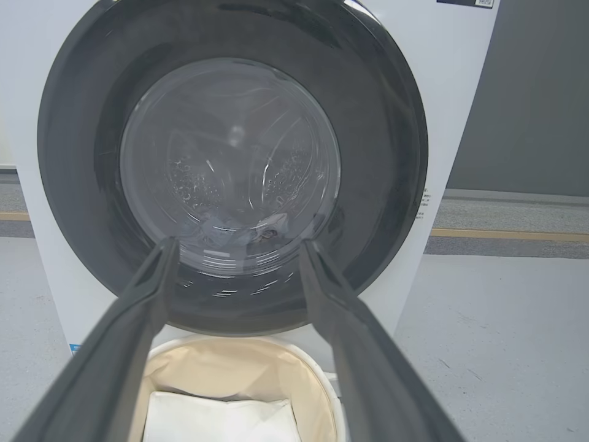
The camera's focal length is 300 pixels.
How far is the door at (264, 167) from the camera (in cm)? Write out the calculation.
Real size: about 50.2 cm
Edge pixels: (39, 167), (426, 167)
Apparent size = 426 - 39 = 387 px
Distance = focal length * real size / apparent size = 300 * 50.2 / 387 = 38.9 cm
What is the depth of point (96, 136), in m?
0.387
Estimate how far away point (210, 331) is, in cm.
49.2
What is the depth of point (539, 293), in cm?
105.6
